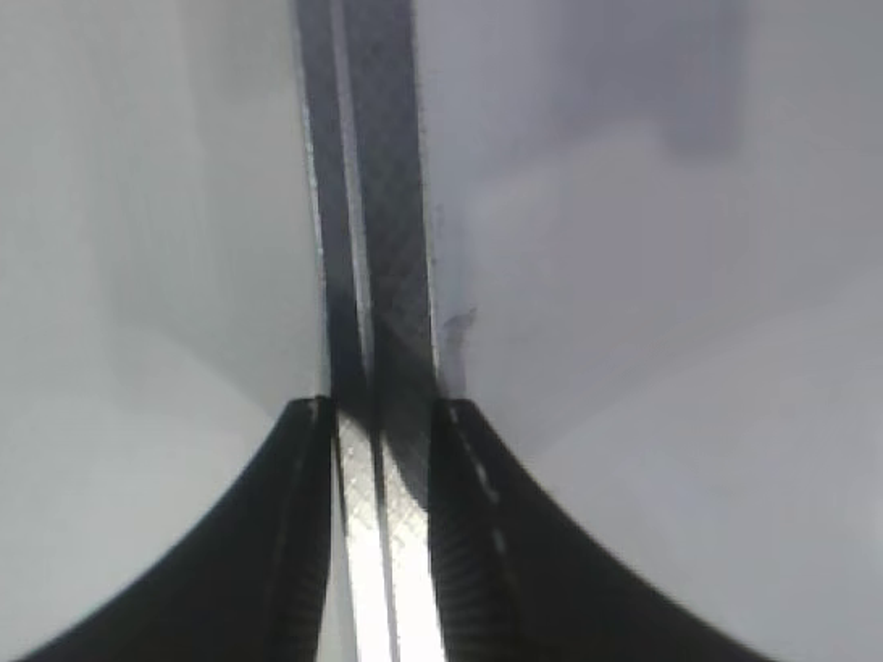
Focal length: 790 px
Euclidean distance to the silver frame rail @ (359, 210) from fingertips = 3.8 cm
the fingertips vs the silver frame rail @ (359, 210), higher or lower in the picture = lower
